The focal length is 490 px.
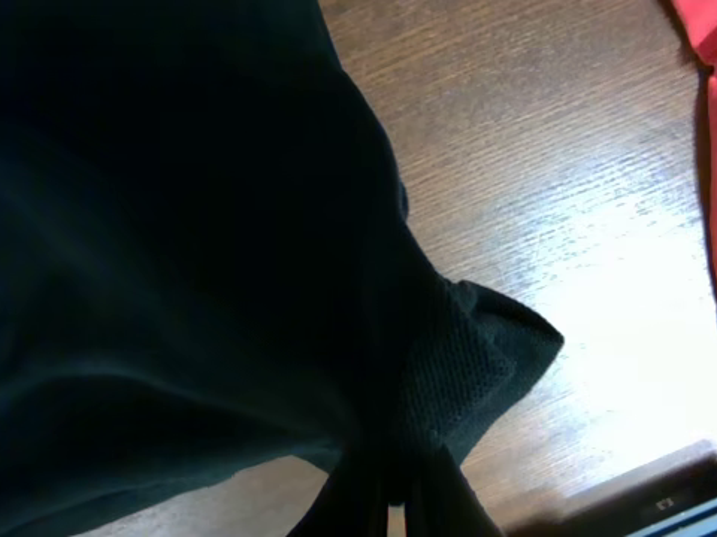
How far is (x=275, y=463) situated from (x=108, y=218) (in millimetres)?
152

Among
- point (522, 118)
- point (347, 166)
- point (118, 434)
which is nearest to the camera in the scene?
point (347, 166)

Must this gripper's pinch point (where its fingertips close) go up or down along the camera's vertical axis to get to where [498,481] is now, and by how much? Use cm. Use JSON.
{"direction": "down", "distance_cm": 9.0}

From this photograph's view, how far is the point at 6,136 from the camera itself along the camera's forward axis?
7.73 inches

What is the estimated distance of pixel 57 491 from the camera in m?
0.253

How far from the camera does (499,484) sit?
0.279 m

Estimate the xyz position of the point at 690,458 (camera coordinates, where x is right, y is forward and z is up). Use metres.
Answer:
(0.204, 0.280, -0.117)

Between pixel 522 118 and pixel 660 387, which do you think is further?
pixel 660 387

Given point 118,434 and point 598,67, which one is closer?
point 598,67

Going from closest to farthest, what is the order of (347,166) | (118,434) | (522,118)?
(347,166) → (522,118) → (118,434)

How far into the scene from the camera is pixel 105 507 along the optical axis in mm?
264

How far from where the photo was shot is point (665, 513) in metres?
0.279

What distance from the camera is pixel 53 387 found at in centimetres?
23.8

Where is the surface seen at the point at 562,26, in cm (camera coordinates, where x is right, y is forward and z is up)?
(8.6, 19.7, 10.3)

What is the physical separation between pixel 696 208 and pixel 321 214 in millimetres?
185

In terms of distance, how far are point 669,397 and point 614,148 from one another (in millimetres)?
151

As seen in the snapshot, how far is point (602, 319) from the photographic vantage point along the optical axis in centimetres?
24.5

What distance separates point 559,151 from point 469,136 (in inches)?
1.69

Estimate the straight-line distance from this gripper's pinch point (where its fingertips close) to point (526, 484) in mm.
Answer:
227

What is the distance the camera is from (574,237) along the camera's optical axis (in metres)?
0.229

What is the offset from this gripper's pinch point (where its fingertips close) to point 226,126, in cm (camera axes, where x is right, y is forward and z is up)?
(-5.9, 10.0, 9.1)

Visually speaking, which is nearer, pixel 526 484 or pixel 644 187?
pixel 644 187

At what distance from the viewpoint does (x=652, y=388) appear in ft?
0.857

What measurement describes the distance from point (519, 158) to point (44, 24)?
0.644 feet

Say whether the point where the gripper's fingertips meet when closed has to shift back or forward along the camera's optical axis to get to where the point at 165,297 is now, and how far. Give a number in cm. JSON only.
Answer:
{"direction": "forward", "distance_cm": 11.3}

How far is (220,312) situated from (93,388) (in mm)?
87

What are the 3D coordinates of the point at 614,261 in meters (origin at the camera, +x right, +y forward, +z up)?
(0.129, 0.234, 0.003)
